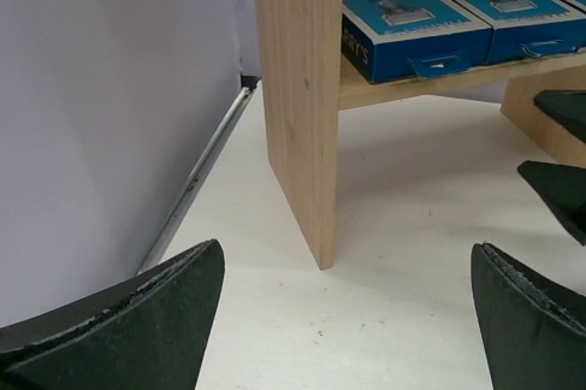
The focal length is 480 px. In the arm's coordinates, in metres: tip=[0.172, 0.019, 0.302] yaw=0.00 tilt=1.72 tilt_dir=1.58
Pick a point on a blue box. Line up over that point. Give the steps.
Blue box: at (406, 30)
Going straight down, the gripper lands: below the image
Gap right in the image ≈ 0.038 m
Gap up in the image ≈ 0.273 m
Image right, in the arm's axes = (cos(yaw), sin(yaw)) = (cos(0.00), sin(0.00)) = (1.000, 0.000)
Image up, in the arm's axes = (-sin(yaw), cos(yaw)) = (0.000, 1.000)
Move = gap right × image right + gap up × image up = 0.038 × (1.000, 0.000) + 0.273 × (0.000, 1.000) = (0.038, 0.273) m
Goal = tip + move = (0.172, 0.019) + (0.038, 0.273) = (0.210, 0.292) m
Length of the move = √(0.038² + 0.273²) = 0.276 m
Lined up to begin with (within 0.02 m)? 0.276 ≥ 0.02, so no
